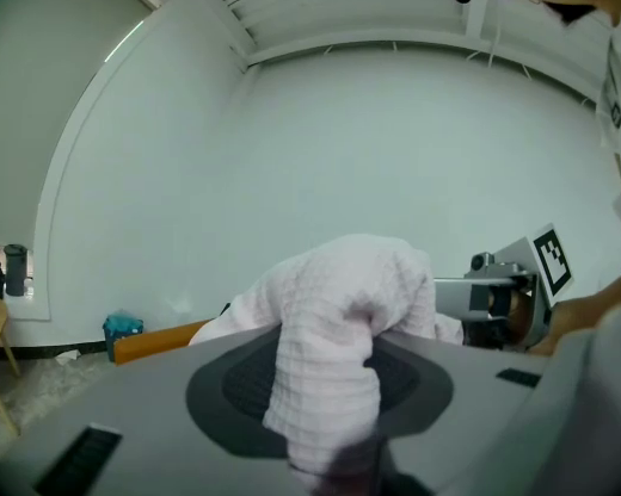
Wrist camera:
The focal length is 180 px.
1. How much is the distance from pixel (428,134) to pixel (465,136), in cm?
Straight line: 21.4 cm.
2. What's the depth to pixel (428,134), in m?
Approximately 0.751 m.
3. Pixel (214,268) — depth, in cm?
The depth is 117.6 cm.
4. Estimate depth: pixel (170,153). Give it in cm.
Looks like 99.2 cm.
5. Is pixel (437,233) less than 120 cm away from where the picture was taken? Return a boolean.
true
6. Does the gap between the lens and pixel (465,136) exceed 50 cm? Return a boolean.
true
